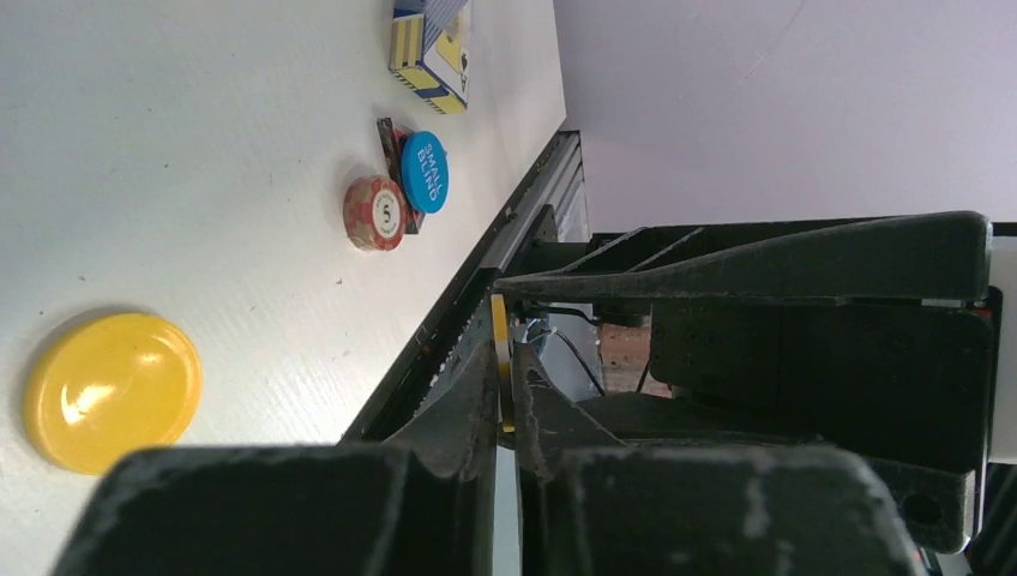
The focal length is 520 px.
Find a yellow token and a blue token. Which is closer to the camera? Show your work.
Yellow token: pixel (114, 381), depth ≈ 15.7 cm
Blue token: pixel (425, 162), depth ≈ 31.4 cm
Compare the depths: 15.7 < 31.4
Answer: yellow token
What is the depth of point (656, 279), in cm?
14.6
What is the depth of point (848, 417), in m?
0.152
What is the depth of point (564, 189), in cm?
68.3
